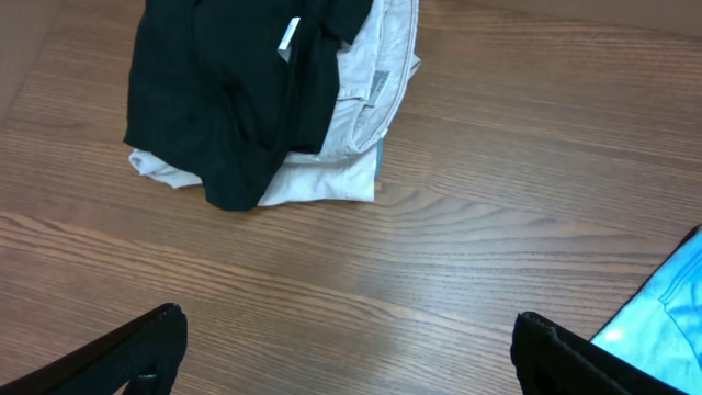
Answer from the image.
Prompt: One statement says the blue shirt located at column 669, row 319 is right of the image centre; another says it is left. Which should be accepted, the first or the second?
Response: the first

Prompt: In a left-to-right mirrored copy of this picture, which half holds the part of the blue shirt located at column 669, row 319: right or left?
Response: left

